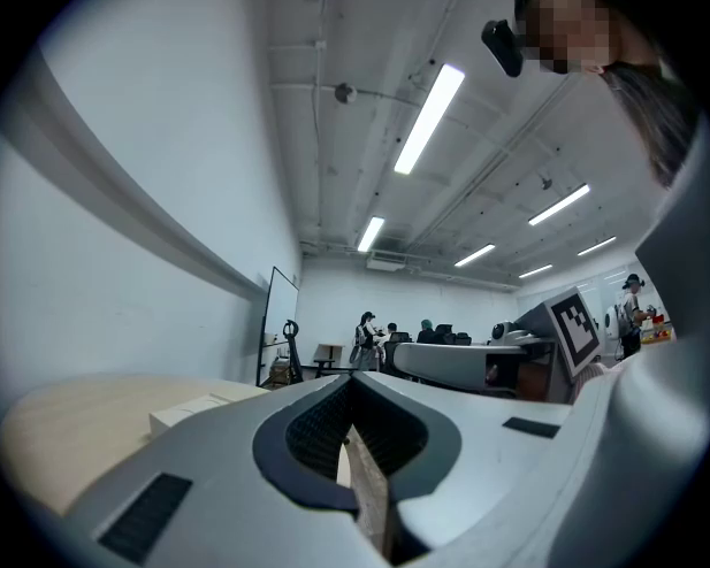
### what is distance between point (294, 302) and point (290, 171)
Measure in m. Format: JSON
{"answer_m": 1.93}

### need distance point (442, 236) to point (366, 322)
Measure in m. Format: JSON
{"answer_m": 2.78}

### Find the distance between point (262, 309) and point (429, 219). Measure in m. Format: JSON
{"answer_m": 3.41}

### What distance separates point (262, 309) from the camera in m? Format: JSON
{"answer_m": 2.30}

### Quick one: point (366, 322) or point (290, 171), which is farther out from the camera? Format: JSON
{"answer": "point (366, 322)"}

